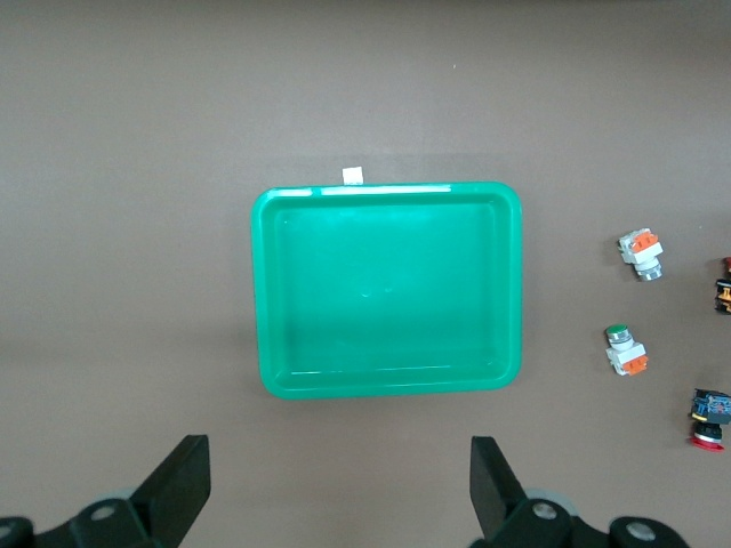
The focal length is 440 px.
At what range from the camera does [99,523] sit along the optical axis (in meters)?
0.100

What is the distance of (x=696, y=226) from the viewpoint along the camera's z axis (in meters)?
0.589

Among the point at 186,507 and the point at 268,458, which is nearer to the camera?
the point at 186,507

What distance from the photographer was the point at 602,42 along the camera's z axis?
557 millimetres

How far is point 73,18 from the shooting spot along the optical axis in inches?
20.65

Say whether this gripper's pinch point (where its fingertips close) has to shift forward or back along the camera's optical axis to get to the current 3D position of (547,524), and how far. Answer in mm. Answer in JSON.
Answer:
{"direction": "back", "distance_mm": 65}

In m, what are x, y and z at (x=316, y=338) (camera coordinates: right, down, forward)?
(-0.068, 0.078, 0.579)

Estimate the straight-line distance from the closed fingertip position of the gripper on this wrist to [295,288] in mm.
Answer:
418

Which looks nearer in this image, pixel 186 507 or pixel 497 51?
pixel 186 507

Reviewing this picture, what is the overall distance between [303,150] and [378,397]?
1.105 feet

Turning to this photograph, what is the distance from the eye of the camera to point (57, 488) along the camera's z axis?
585 millimetres

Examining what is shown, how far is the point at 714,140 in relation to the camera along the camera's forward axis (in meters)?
0.578

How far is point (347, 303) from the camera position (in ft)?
1.892

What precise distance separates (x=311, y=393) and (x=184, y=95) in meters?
0.401

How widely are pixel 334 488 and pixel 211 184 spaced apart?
434 mm

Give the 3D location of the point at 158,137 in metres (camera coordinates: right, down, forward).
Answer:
(-0.261, -0.175, 0.544)

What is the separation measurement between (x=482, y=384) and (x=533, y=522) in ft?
1.589

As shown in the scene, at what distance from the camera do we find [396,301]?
22.83 inches

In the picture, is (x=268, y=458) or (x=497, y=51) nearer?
(x=497, y=51)

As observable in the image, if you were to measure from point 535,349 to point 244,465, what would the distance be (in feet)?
1.382

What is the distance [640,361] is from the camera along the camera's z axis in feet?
1.902

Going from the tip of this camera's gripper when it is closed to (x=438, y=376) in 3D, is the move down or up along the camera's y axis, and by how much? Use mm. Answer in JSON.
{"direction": "down", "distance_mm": 64}

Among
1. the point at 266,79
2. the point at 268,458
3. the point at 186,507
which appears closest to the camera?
the point at 186,507

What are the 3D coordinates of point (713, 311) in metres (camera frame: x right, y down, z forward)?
(0.473, 0.044, 0.603)

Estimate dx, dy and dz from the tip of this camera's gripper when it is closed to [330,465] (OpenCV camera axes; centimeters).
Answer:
(-4.2, 19.1, 43.5)

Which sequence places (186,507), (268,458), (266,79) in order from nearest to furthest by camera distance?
1. (186,507)
2. (266,79)
3. (268,458)

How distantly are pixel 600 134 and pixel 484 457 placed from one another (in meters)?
0.565
